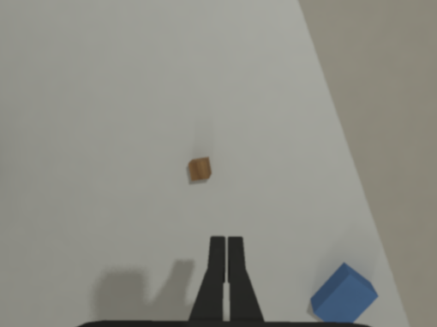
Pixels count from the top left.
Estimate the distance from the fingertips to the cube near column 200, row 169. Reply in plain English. 19.5 cm away.
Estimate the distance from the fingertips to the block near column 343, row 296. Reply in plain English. 27.2 cm away.
